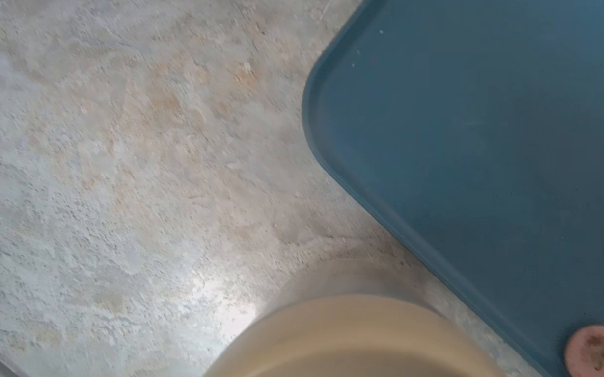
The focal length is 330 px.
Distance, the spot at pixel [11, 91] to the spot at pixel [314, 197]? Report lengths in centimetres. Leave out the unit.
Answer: 15.6
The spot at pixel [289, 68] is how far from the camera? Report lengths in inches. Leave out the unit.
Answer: 6.8
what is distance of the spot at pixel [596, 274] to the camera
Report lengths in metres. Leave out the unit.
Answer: 0.144
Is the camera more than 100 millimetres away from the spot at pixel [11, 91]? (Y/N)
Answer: Y.
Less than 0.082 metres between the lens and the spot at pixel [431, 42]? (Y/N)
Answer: N.
